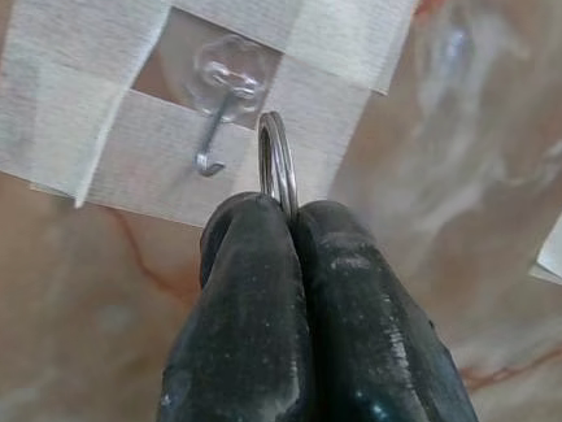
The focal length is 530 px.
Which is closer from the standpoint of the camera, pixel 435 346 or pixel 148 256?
pixel 435 346

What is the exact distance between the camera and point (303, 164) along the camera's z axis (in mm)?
163

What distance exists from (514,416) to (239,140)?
0.214m

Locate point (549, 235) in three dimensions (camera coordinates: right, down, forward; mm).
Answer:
(108, 10, 220)

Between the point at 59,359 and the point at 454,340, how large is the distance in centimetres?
15.9

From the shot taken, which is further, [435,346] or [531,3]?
[531,3]

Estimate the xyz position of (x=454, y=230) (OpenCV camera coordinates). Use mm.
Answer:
(64, 7, 201)

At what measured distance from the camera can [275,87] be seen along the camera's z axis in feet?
0.480

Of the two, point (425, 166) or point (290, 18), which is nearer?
point (290, 18)

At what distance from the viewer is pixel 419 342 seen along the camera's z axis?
0.062 metres

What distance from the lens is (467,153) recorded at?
0.190 metres

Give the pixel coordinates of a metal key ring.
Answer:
[275, 156]

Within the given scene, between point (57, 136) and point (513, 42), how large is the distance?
0.146 metres

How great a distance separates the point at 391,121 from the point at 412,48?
0.023m

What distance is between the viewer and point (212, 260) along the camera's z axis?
0.089m

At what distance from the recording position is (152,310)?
0.553 ft

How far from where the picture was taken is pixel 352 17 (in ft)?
0.479

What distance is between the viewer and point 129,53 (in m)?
0.126
